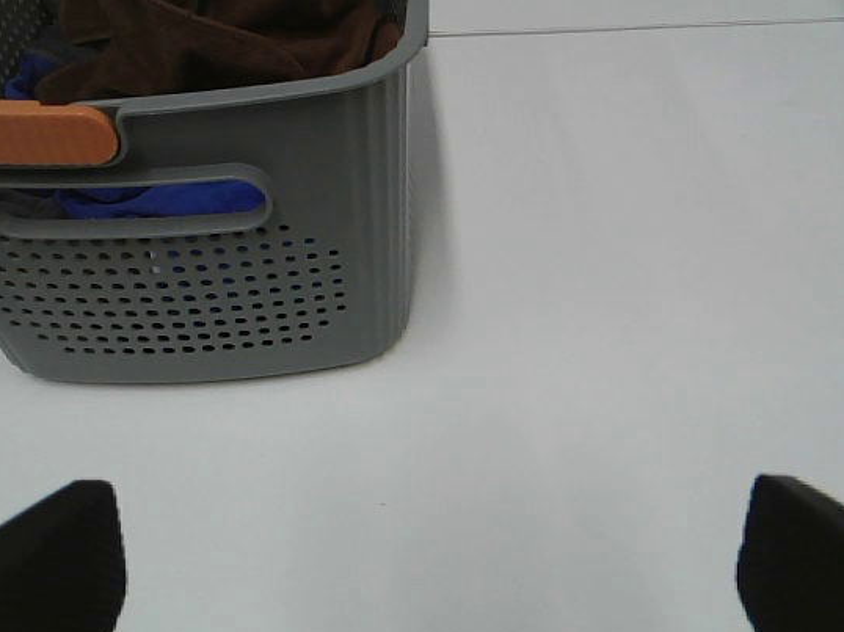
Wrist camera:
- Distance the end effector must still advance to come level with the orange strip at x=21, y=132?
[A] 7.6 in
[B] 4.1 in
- [A] 7.6 in
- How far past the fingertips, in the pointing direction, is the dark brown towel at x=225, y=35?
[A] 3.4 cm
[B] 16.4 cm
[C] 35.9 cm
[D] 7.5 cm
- [C] 35.9 cm
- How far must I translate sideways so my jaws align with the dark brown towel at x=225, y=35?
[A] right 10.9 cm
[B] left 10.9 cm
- [B] left 10.9 cm
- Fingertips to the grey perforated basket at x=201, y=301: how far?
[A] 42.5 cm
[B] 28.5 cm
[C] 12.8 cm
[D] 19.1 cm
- [B] 28.5 cm
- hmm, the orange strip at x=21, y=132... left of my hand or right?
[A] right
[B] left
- [B] left
